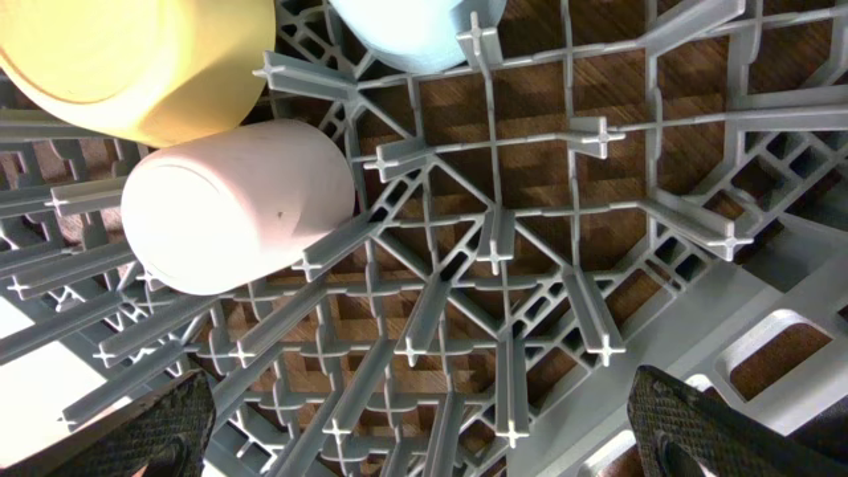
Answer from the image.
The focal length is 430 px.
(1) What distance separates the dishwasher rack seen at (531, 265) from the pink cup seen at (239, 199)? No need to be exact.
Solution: 157 mm
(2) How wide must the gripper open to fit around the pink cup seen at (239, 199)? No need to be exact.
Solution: 60 mm
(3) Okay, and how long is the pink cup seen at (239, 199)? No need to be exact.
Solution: 102 mm
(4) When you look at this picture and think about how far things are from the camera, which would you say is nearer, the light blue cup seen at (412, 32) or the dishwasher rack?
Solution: the light blue cup
